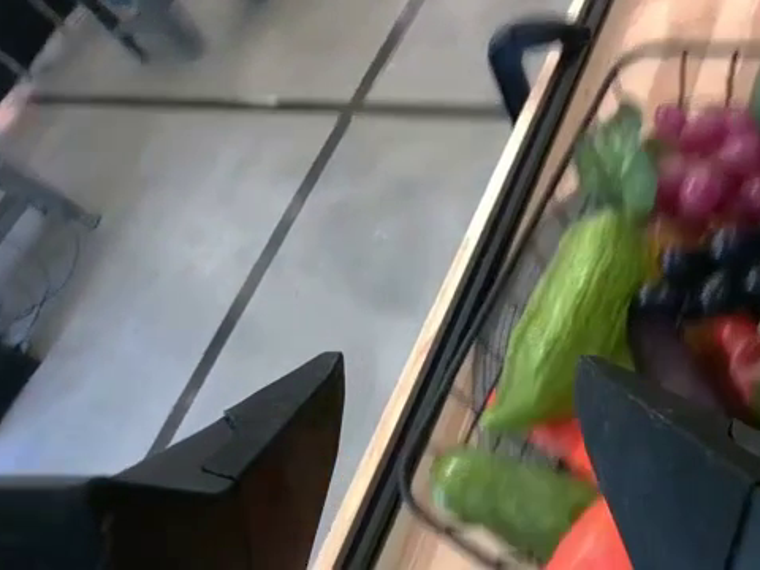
Q: Q: lateral offset of the green cucumber near 570,317 from the end effector's fingertips. Answer in m.
A: 0.06 meters to the right
Q: How much approach distance remains between the fingertips and the green cucumber near 570,317 in m?
A: 0.13 meters
